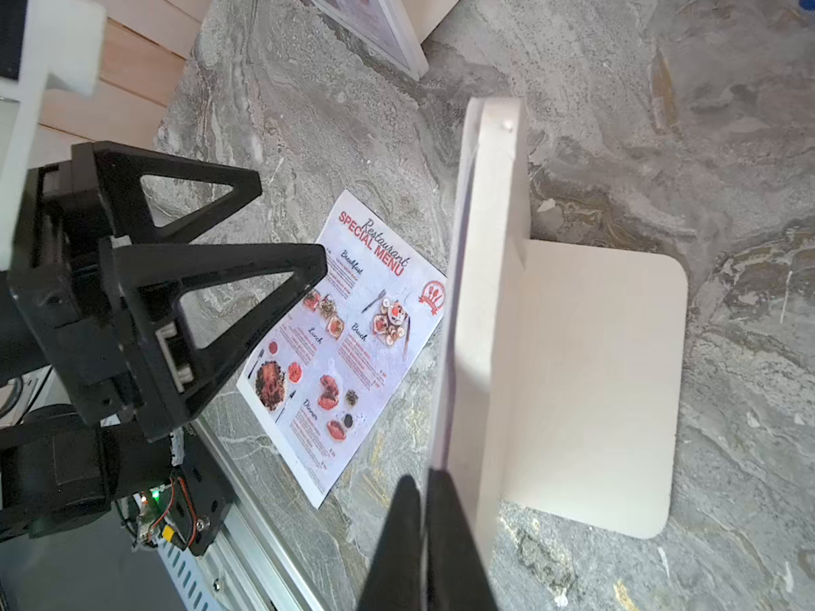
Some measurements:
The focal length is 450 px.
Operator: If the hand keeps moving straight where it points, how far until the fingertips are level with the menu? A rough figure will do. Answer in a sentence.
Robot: Ignoring sideways offset, the menu is ahead of the fingertips along the approach axis by 23cm.
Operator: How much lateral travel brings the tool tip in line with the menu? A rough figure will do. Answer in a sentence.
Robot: The side-to-side move that centers the gripper on the menu is 9cm left.
